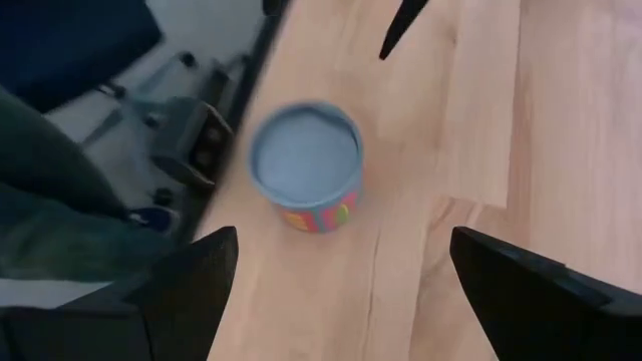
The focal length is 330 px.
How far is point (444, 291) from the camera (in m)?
0.195
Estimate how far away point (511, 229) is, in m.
0.204
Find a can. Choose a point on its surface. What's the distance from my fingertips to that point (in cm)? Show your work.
Where the fingertips would meet: at (351, 239), depth ≈ 10.9 cm
Can: at (306, 150), depth ≈ 18.4 cm
Forward = object depth − fingertip depth = 18.4 − 10.9 = 7.5 cm
Right of the fingertips ≈ -1.8 cm
Down from the fingertips ≈ -3.7 cm
Total distance = √(forward² + right² + down²) = √(7.5² + (-1.8)² + (-3.7)²) = 8.6 cm
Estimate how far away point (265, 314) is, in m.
0.202
